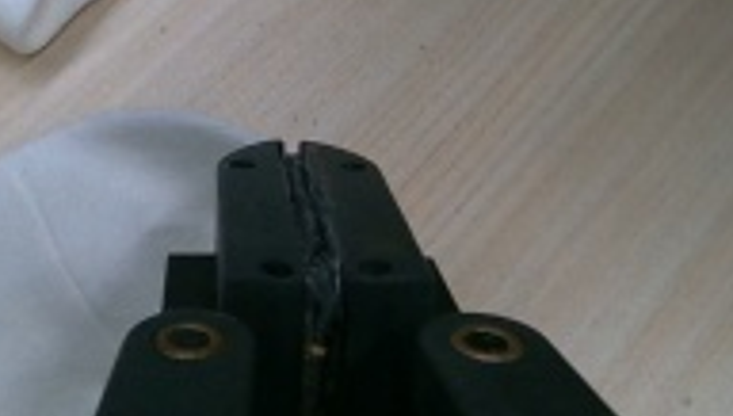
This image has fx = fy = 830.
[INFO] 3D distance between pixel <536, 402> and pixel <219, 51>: 99 millimeters.
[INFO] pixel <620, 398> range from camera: 133 millimeters.
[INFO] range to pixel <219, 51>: 148 millimeters.
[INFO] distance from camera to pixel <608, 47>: 160 millimeters.
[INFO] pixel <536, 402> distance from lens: 68 millimeters.
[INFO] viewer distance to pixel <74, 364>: 97 millimeters.
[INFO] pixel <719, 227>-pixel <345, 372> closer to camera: Pixel <345, 372>.
